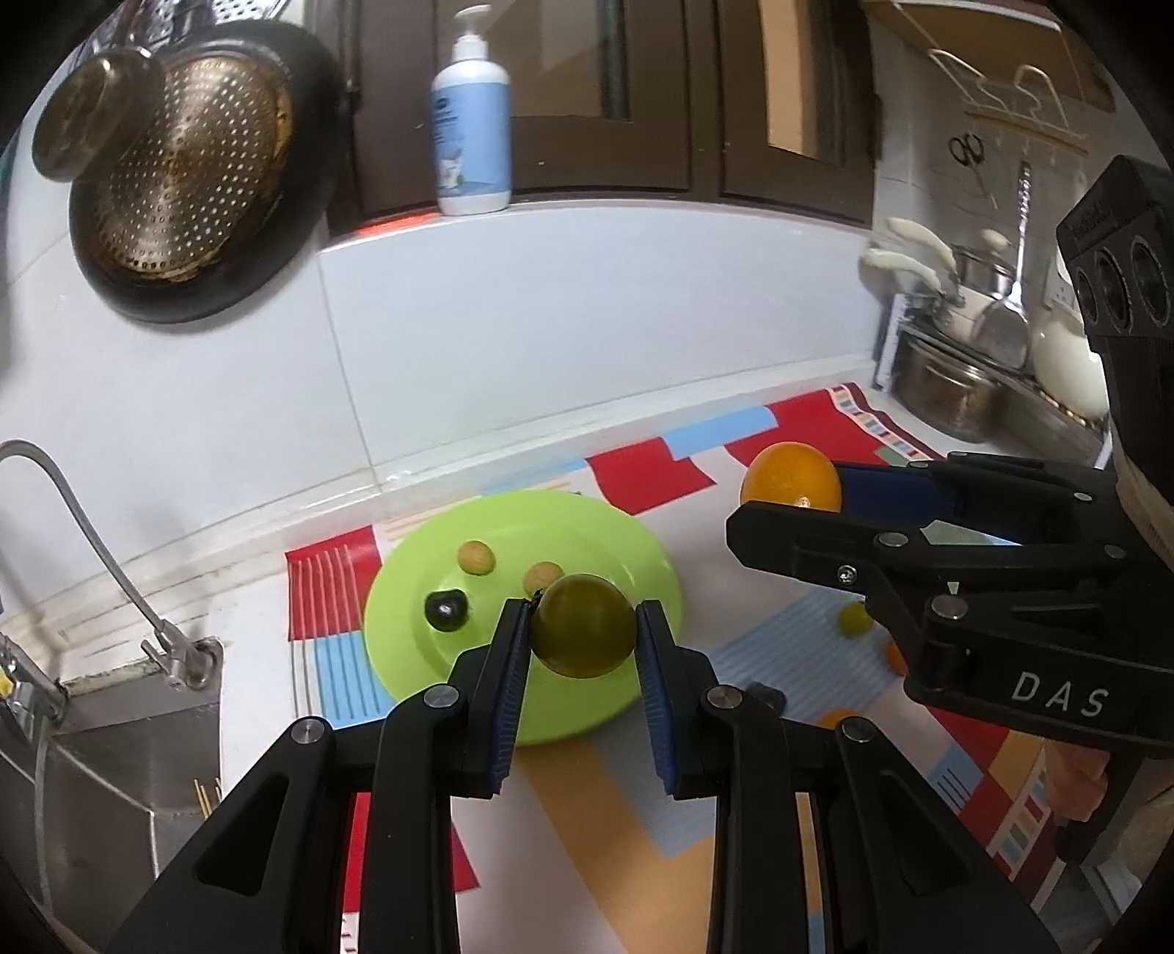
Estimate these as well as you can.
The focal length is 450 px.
width of the round olive-green fruit:
27 mm
spatial distance the round olive-green fruit located at column 582, row 625 to the lime-green plate located at column 410, row 588:
236 mm
lens-to-lime-green plate distance:
306 mm
closer one (the round olive-green fruit, the soap bottle):
The round olive-green fruit
